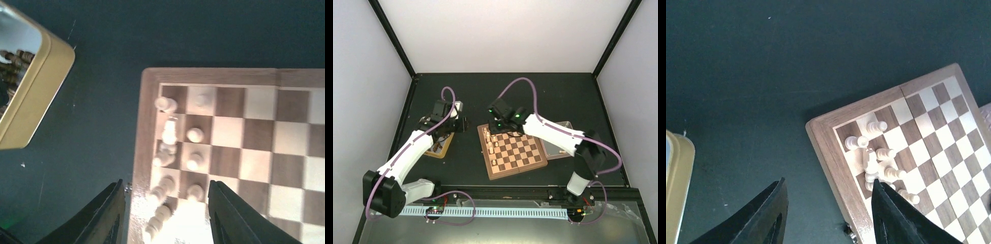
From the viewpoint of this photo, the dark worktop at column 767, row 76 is 24.6 centimeters away.
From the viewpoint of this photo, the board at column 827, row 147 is 23.1 centimeters away.
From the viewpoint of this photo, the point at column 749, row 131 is 22.8 centimeters away.
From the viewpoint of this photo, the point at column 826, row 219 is 24.0 centimeters away.
